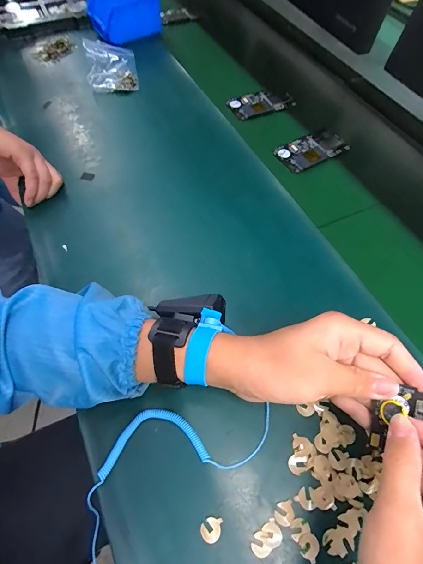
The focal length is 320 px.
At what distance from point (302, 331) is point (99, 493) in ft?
0.772

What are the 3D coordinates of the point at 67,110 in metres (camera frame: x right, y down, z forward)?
(-0.263, -0.312, 0.574)

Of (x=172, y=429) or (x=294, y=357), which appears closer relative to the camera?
(x=294, y=357)

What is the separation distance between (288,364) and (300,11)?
87.7cm

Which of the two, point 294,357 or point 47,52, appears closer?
point 294,357

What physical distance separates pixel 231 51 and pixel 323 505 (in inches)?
53.40

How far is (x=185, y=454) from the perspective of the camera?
30.7cm

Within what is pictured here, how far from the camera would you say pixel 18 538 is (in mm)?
387

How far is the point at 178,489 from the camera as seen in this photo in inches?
11.58

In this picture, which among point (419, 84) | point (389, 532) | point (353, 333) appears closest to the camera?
point (389, 532)

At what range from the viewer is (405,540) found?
181mm

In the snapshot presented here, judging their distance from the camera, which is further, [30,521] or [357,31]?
[357,31]

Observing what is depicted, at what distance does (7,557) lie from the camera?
0.374m

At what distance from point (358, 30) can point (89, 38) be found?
528mm

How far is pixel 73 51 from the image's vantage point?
66.7 centimetres

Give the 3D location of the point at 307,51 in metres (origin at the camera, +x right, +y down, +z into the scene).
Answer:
(0.232, -0.559, 0.762)

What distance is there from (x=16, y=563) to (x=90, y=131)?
2.024 feet

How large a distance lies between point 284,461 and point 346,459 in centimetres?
5.9

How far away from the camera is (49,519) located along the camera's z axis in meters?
0.406

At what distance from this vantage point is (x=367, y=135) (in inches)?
28.83

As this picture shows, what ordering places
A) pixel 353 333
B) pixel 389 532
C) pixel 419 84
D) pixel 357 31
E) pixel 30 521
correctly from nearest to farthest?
pixel 389 532 < pixel 353 333 < pixel 30 521 < pixel 419 84 < pixel 357 31

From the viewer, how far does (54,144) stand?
1.764 ft

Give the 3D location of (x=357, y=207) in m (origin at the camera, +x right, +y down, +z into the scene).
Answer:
(0.220, -0.113, 0.476)
